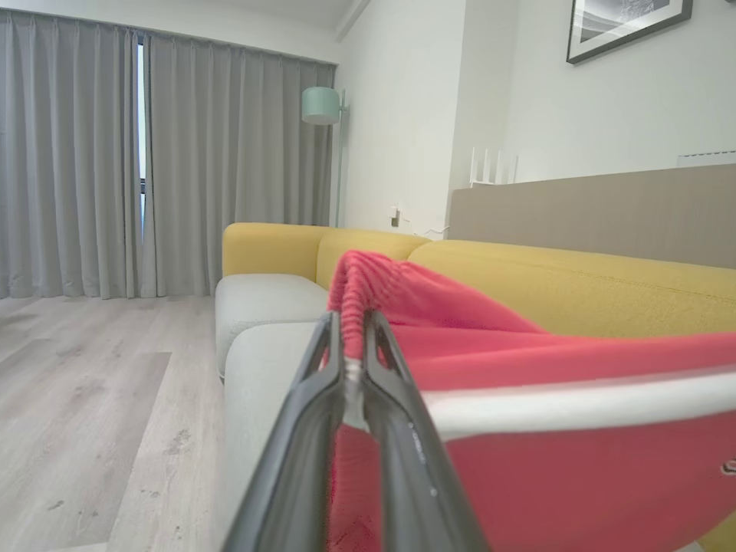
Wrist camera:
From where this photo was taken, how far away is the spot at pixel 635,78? 1.208 metres
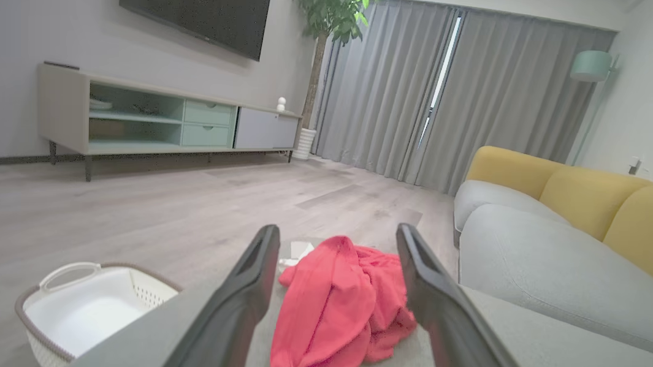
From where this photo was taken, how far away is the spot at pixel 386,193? 2.815 metres
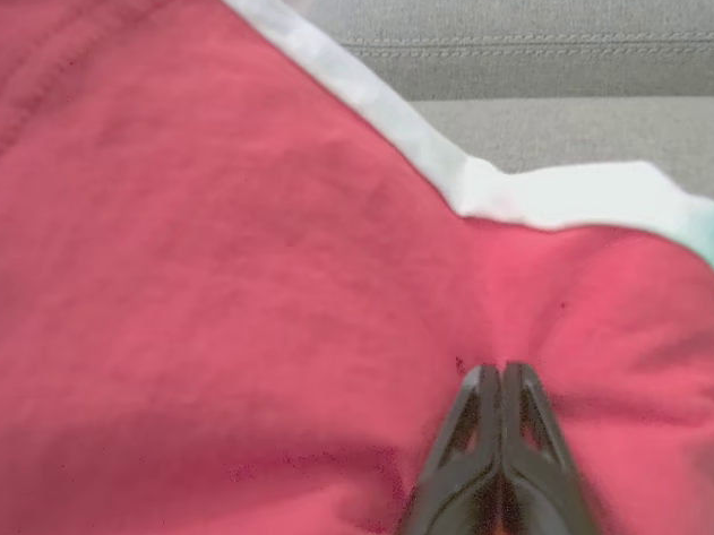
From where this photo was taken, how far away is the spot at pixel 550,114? 0.204 metres
